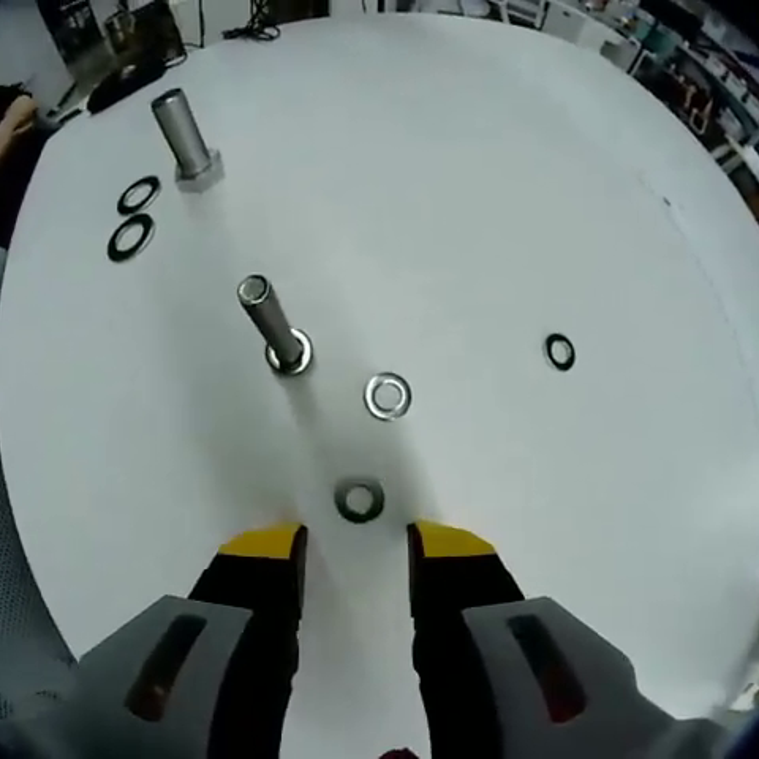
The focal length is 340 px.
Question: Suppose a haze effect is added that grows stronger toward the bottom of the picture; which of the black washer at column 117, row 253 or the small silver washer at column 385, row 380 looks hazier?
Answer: the small silver washer

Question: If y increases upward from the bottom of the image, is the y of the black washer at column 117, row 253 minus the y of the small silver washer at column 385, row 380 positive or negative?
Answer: positive

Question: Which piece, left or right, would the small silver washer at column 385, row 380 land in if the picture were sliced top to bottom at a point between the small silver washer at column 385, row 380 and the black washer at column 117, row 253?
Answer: right

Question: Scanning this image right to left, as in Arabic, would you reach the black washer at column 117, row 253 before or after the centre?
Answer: after

